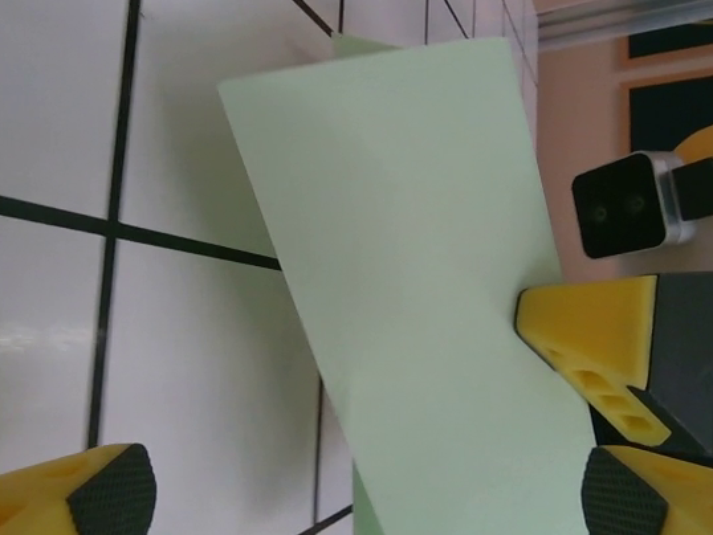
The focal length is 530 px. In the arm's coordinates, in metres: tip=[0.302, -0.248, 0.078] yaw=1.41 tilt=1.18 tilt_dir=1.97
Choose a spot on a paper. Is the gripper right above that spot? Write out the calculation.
Paper: pixel (416, 276)
Spot straight below the gripper: (107, 429)
Gap right in the picture ≈ 0.054 m
Gap up in the picture ≈ 0.038 m
Picture right, in the arm's axes = (cos(yaw), sin(yaw)) = (cos(1.41), sin(1.41)) = (0.160, 0.987)
Picture up, in the arm's axes = (-sin(yaw), cos(yaw)) = (-0.987, 0.160)
Move = gap right × picture right + gap up × picture up = 0.054 × (0.160, 0.987) + 0.038 × (-0.987, 0.160) = (-0.029, 0.059) m
New position = tip + move = (0.302, -0.248) + (-0.029, 0.059) = (0.273, -0.189) m
Distance to move = √((-0.029)² + 0.059²) = 0.066 m
Lined up (within 0.02 m)? 0.066 ≥ 0.02, so no
